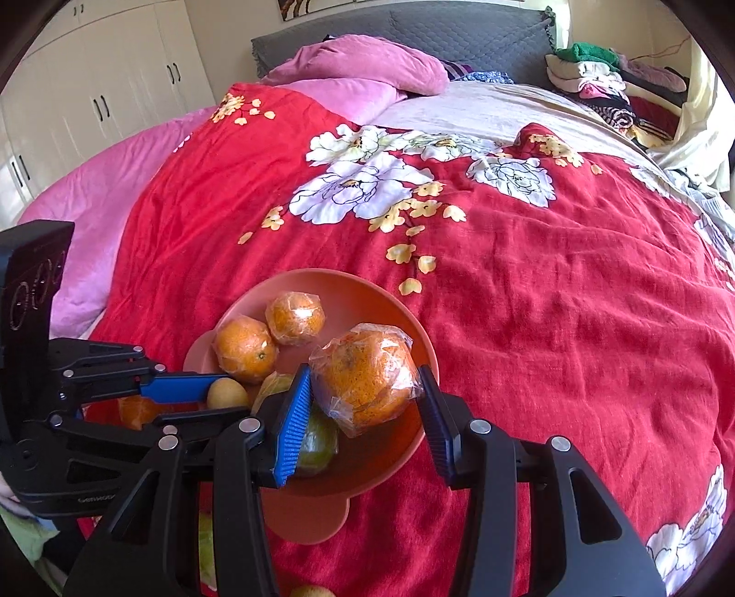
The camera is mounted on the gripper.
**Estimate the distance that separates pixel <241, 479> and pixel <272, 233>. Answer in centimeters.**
23.6 cm

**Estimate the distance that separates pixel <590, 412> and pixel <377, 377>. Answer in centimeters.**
12.0 cm

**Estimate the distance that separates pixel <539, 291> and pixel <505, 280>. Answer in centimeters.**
2.6 cm

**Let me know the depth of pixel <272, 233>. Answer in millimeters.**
256 mm

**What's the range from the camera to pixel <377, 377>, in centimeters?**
9.7 cm

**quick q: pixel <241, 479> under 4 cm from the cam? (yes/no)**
no

